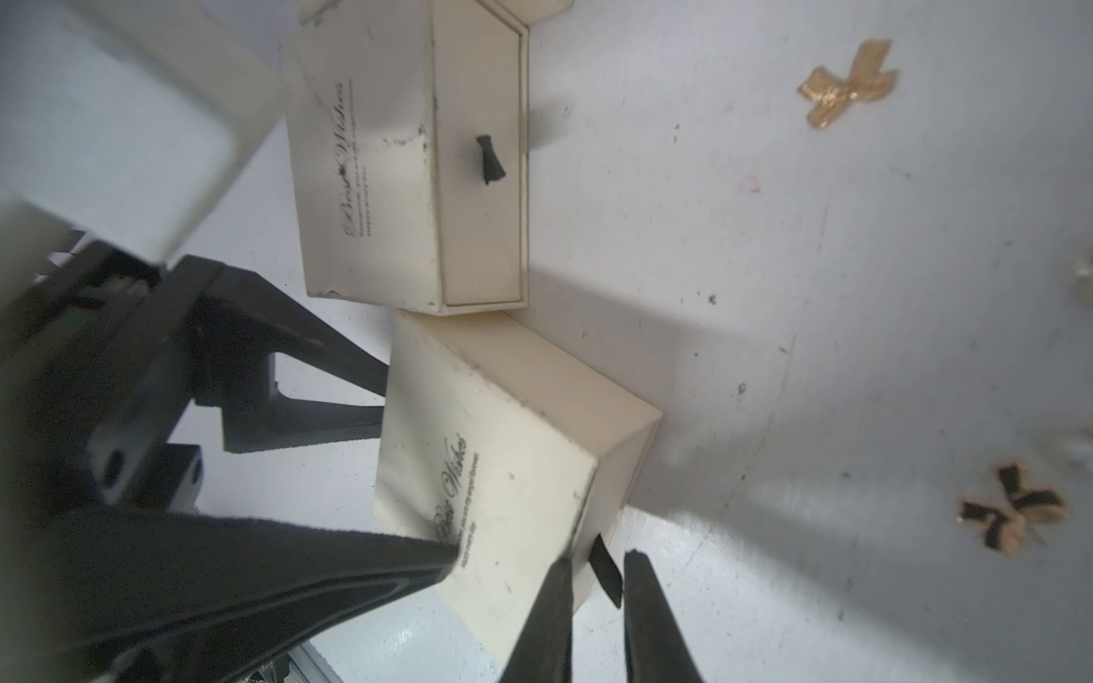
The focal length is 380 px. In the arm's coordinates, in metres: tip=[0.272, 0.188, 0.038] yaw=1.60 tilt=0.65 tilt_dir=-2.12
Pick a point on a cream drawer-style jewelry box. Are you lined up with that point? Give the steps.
Cream drawer-style jewelry box: pixel (404, 74)
Going straight down, the gripper lands at: (602, 546)
Offset right in the image ≈ -0.051 m
Offset up in the image ≈ 0.117 m
Image right, in the arm's axes = (cos(yaw), sin(yaw)) = (cos(1.60), sin(1.60)) = (-0.029, 1.000)
Image up, in the arm's axes = (-sin(yaw), cos(yaw)) = (-1.000, -0.029)
Move = offset right * image right + offset up * image up = -0.051 * (-0.029, 1.000) + 0.117 * (-1.000, -0.029) = (-0.116, -0.054) m
New position = tip + move = (0.272, 0.188) + (-0.116, -0.054) = (0.156, 0.134) m
Length of the move = sqrt((-0.116)^2 + (-0.054)^2) = 0.128 m
Lined up (within 0.02 m)? 0.128 >= 0.02, so no
